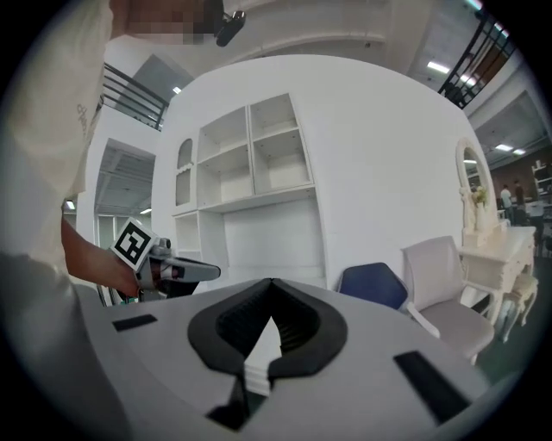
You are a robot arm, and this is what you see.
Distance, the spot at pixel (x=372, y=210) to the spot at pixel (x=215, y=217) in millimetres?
1035
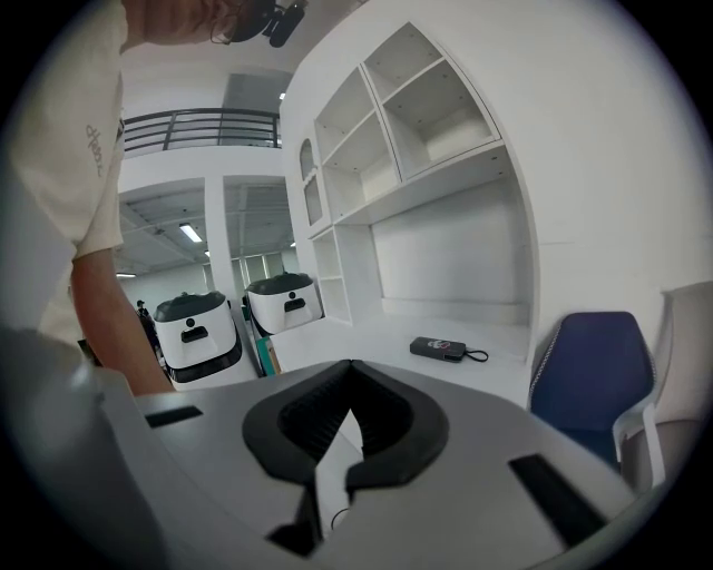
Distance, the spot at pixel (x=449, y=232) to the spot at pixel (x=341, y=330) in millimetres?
654
